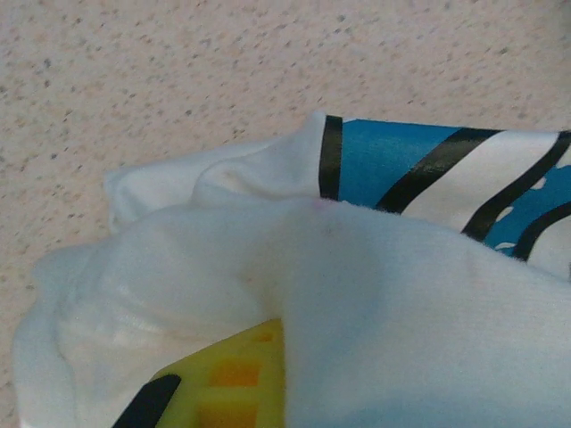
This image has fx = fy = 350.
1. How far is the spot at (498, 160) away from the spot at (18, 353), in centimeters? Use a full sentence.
Going straight from the spot at (498, 160) to the spot at (18, 353) covers 21.4 centimeters.
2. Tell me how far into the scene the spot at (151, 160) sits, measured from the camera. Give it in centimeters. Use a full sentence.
Looking through the camera, the spot at (151, 160) is about 18.8 centimeters away.
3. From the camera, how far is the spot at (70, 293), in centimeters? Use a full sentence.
Along the camera's viewing axis, the spot at (70, 293) is 16.7 centimeters out.
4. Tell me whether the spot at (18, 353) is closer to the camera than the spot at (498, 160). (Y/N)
N
